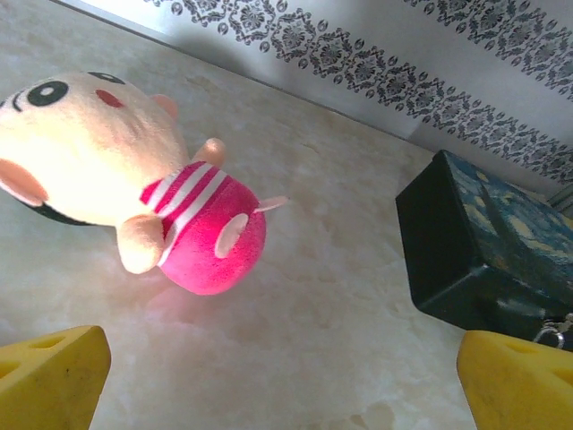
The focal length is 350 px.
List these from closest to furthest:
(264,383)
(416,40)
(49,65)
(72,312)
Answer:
(72,312) < (264,383) < (49,65) < (416,40)

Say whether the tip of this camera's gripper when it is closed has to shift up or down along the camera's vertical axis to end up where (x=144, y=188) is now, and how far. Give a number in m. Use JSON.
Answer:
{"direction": "up", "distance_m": 0.052}

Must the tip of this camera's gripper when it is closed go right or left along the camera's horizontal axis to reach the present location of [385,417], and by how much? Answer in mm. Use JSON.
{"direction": "right", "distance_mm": 77}

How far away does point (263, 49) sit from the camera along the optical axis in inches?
18.98

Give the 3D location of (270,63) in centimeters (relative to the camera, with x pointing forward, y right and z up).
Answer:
(49.7, -1.4, 21.9)

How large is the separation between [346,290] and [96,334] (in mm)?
259

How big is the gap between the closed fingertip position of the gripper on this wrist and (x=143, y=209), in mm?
147

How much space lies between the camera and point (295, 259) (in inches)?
12.49

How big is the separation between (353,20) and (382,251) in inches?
12.24

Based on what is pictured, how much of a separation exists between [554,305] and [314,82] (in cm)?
40.1

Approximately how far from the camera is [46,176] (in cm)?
18.5

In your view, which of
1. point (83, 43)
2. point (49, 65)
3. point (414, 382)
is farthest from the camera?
point (83, 43)

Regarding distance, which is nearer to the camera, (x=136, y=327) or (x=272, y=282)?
(x=136, y=327)

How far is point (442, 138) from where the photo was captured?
62.4 centimetres

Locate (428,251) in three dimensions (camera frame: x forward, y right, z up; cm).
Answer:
(35.8, 15.1, -3.4)

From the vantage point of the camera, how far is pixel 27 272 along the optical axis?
213mm

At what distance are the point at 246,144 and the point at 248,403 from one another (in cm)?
26.3

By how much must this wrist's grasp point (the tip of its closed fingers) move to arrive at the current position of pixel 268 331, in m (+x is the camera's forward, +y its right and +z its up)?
(0.167, -0.010, -0.050)

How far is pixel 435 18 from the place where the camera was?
1.549 ft

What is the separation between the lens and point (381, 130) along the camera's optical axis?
1.966ft

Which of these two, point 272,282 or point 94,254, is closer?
point 94,254

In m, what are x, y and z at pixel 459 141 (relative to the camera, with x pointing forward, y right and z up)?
(0.634, 0.325, 0.138)

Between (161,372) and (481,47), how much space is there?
58.2cm

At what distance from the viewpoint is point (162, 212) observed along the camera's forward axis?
210mm

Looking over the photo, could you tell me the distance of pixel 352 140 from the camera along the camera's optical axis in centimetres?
51.2

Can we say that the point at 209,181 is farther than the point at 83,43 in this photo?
No

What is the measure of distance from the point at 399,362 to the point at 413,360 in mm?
17
